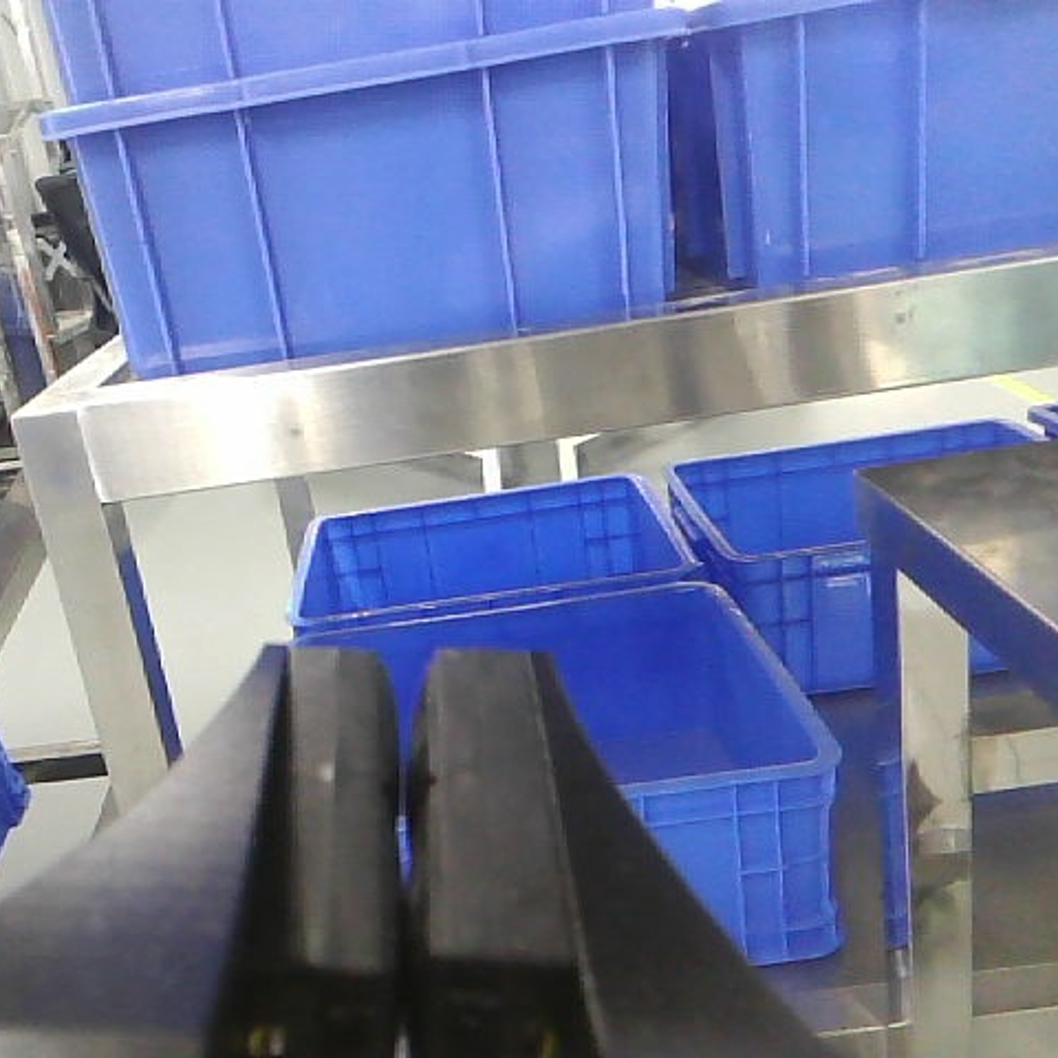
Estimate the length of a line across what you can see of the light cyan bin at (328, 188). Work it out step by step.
Physical size ≈ 32.2 cm
Edges: (84, 188), (668, 188)
Size in the image = 668 - 84 = 584 px
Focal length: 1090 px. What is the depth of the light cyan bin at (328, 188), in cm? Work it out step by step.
Distance from the camera = focal length * physical size / size in the image = 1090 * 32.2 / 584 = 60.1 cm
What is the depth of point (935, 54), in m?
0.59
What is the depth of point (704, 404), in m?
0.58
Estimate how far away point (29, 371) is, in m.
1.29
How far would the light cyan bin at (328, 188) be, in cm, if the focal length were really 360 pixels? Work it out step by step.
Distance from the camera = focal length * physical size / size in the image = 360 * 32.2 / 584 = 19.8 cm
